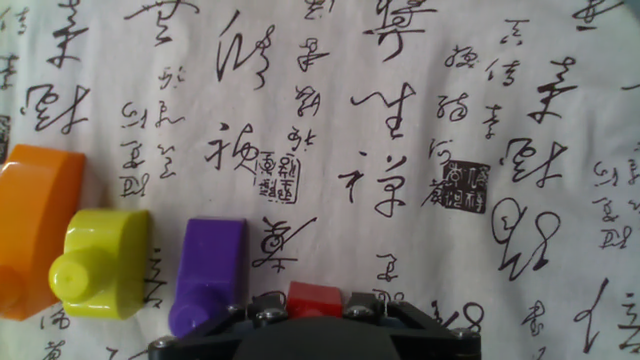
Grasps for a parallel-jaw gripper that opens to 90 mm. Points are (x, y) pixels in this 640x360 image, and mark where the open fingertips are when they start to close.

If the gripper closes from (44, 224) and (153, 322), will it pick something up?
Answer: Yes

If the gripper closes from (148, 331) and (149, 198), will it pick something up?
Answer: No

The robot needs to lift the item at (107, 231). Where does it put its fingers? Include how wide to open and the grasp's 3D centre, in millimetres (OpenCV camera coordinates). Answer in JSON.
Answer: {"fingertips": [[45, 266], [161, 265]], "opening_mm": 65, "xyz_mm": [-123, 51, 254]}

